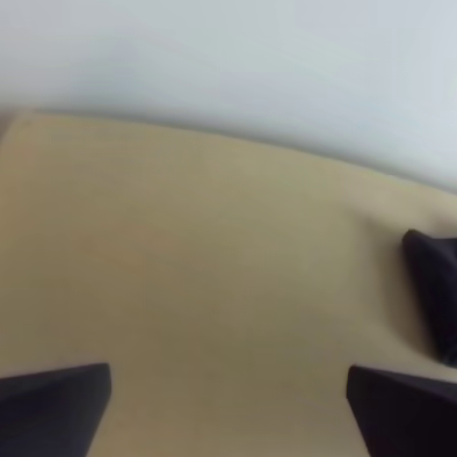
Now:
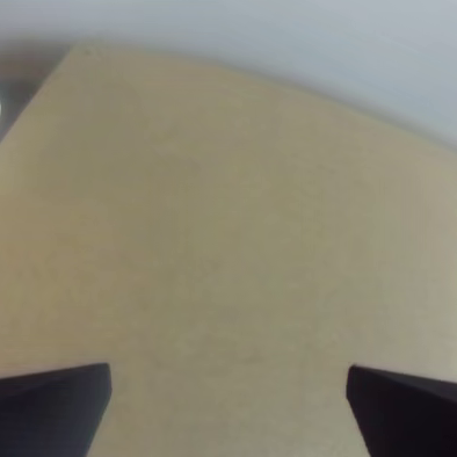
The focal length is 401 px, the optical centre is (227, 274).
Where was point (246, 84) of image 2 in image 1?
[174, 140]
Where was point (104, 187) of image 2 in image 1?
[33, 265]
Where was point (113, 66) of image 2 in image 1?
[49, 137]
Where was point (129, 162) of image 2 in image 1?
[55, 239]
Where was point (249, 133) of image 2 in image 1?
[170, 195]
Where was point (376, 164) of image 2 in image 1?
[301, 209]
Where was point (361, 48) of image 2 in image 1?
[296, 84]
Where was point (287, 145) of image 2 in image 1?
[206, 203]
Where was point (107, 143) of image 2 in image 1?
[38, 220]
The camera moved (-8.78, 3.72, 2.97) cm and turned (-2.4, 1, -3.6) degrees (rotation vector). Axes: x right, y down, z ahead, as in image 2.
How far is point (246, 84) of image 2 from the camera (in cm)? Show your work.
In image 1: (174, 140)
Lens distortion: too large to triangulate
Depth ~ 45.1 cm
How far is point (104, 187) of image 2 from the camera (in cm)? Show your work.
In image 1: (33, 265)
Lens distortion: too large to triangulate
Depth ~ 31.9 cm
